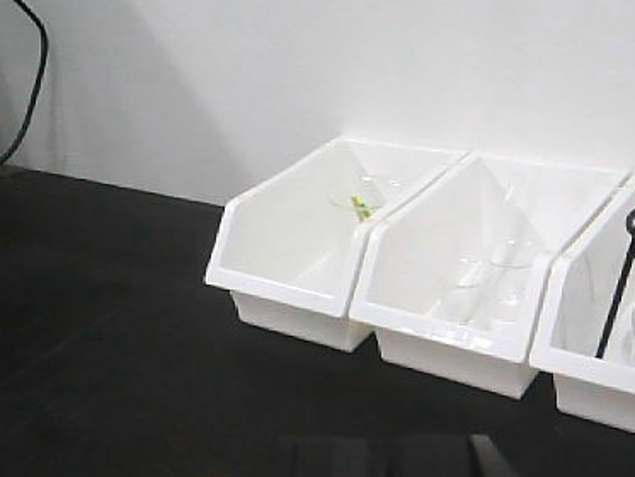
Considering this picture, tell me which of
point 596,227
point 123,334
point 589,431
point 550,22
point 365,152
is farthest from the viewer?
point 365,152

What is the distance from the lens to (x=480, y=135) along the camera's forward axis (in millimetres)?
810

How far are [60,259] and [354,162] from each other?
363 mm

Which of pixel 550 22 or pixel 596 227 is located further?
pixel 550 22

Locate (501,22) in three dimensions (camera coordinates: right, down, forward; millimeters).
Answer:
(163, -191, 747)

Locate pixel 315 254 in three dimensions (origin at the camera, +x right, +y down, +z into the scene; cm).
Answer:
(-0.2, 1.7, 88.2)

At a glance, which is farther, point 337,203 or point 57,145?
point 57,145

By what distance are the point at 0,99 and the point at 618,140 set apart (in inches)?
35.04

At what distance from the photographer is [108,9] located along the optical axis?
1037mm

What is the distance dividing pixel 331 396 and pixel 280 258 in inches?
7.66

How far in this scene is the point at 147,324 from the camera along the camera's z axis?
83.1cm

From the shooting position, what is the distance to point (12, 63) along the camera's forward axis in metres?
1.195

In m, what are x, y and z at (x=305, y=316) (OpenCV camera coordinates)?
(-0.010, 0.069, 0.739)

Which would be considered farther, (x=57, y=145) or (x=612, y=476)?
(x=57, y=145)

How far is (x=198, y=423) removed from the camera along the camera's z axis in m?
0.678

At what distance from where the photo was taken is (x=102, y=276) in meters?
0.938

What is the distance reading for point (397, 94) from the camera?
84.6 centimetres

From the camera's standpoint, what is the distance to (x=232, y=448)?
25.32 inches

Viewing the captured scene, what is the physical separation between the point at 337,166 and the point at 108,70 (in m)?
0.369

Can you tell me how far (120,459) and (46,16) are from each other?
26.21 inches

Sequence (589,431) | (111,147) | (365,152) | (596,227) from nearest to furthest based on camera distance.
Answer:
1. (589,431)
2. (596,227)
3. (365,152)
4. (111,147)

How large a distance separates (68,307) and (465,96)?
0.454 meters

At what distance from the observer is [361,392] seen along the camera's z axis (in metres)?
0.682
